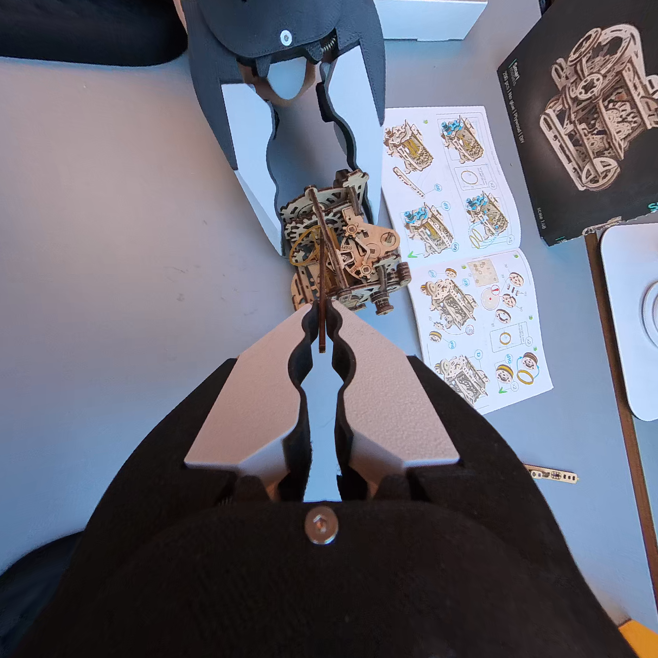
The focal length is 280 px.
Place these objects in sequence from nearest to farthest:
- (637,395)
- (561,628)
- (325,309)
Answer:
(561,628) < (325,309) < (637,395)

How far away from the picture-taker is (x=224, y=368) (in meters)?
0.091

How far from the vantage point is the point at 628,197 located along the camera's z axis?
9.16 inches

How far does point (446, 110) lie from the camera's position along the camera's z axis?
285 mm

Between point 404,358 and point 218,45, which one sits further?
point 218,45

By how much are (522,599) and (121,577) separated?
6.1 centimetres

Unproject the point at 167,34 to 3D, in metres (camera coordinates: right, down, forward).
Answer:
(-0.121, -0.220, 0.209)

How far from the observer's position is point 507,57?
0.959ft

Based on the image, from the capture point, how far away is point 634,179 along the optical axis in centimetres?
22.7

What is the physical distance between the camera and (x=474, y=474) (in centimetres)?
6.2

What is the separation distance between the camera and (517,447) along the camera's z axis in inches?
11.15

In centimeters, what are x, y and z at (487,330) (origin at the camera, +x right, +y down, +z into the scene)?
(15.5, 0.1, 27.9)

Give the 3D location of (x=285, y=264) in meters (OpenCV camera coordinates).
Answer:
(-0.036, -0.054, 0.235)

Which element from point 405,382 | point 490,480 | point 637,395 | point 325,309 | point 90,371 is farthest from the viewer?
point 637,395

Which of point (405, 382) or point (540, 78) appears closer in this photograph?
point (405, 382)

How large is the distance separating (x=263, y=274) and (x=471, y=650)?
0.223 m

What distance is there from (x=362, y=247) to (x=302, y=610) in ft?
0.576

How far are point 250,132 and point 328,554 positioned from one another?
0.641 ft

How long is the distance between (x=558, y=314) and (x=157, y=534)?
381mm

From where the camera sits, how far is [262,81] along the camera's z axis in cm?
18.3

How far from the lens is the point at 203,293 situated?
21.8 cm

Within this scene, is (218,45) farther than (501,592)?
Yes

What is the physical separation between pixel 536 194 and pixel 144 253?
377mm
